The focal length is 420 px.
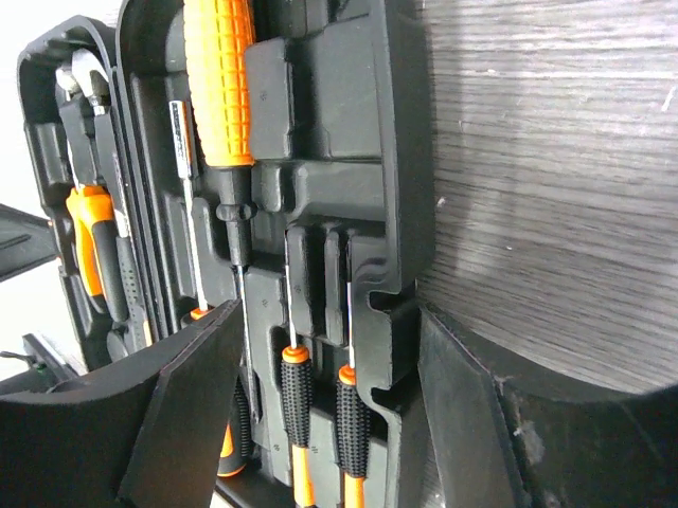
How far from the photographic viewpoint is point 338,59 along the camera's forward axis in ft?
0.42

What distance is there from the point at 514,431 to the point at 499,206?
3.08 inches

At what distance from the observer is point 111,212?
271 mm

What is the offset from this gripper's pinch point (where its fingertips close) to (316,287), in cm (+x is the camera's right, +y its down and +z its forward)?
(-0.4, -0.7, 0.8)

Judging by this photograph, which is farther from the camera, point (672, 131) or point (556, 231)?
point (556, 231)

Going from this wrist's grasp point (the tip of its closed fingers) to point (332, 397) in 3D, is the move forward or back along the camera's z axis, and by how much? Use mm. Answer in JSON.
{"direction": "forward", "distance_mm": 27}

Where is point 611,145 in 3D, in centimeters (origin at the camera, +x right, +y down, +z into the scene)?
(7.1, -2.9, 10.6)

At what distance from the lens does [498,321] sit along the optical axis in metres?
0.14

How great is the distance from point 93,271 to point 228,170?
0.19 meters

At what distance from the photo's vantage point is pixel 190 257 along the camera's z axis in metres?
0.21

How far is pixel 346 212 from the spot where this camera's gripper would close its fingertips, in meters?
0.04

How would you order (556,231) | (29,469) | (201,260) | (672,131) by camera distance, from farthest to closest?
(201,260), (556,231), (672,131), (29,469)

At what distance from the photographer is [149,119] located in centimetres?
19.5

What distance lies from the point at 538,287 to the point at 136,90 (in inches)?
7.37

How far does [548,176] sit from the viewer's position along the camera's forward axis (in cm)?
11.7

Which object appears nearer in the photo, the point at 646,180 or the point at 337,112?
the point at 646,180

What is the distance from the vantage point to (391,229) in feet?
0.40

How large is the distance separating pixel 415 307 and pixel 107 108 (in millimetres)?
203

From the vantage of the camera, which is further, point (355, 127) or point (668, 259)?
point (355, 127)

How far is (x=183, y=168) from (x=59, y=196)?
0.539 feet

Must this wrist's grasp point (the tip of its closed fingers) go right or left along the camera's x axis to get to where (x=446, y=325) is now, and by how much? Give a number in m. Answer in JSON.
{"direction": "right", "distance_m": 0.033}

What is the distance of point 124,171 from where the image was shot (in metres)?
0.22

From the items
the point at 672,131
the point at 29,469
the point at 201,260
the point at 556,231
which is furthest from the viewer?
the point at 201,260

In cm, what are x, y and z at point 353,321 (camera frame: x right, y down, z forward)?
(0.7, 2.1, 14.1)

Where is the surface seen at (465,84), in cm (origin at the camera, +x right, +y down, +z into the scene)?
(4.0, -5.3, 12.5)

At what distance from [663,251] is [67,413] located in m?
0.13

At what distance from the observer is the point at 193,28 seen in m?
0.15
